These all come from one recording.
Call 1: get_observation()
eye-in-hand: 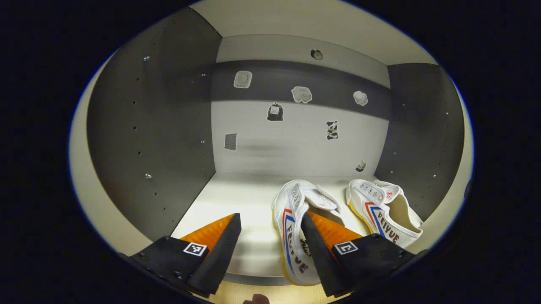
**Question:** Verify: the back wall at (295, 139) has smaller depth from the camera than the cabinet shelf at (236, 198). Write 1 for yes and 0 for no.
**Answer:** 0

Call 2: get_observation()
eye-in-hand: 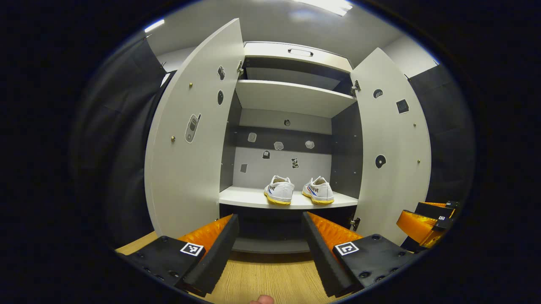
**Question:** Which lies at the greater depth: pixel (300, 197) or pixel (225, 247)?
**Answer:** pixel (300, 197)

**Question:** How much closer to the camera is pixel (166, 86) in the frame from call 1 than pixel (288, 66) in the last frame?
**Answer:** 36.3 centimeters

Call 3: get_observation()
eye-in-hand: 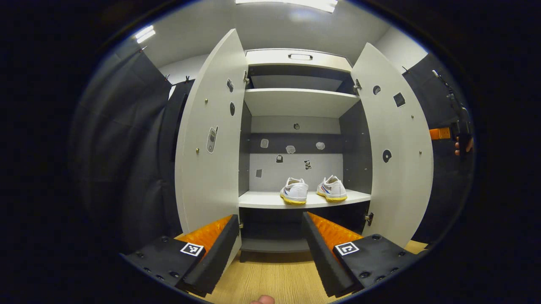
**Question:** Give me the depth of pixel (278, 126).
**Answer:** ~71.9 centimeters

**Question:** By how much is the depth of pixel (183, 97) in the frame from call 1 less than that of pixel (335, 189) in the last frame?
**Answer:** 21.3 centimeters

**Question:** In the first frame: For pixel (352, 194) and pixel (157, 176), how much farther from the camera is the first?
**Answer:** ~9.5 centimeters

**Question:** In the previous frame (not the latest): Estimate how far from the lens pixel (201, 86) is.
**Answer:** ~20.7 centimeters

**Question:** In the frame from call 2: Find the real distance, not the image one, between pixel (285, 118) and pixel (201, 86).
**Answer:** ~53.3 centimeters

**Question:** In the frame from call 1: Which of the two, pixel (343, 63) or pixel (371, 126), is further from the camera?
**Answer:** pixel (371, 126)

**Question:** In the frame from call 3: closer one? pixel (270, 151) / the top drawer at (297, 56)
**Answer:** the top drawer at (297, 56)

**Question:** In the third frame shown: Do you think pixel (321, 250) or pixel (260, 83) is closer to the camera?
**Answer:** pixel (321, 250)

